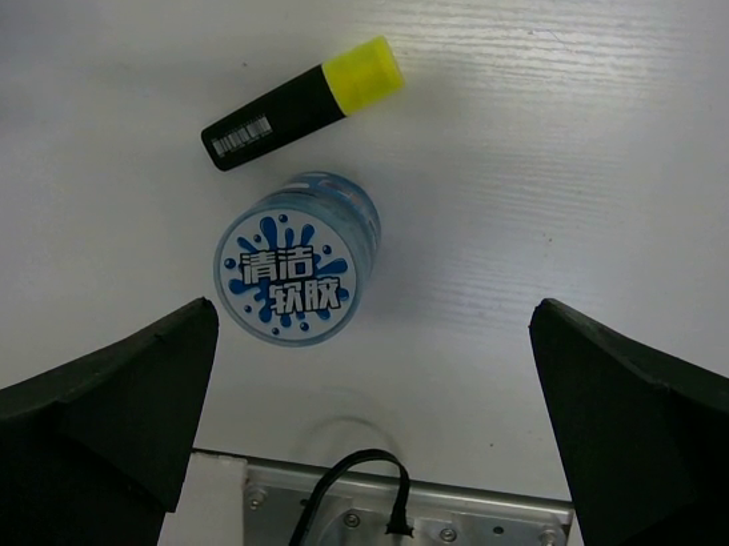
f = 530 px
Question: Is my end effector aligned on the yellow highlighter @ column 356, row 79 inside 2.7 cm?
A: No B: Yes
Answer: B

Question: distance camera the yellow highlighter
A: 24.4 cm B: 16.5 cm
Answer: A

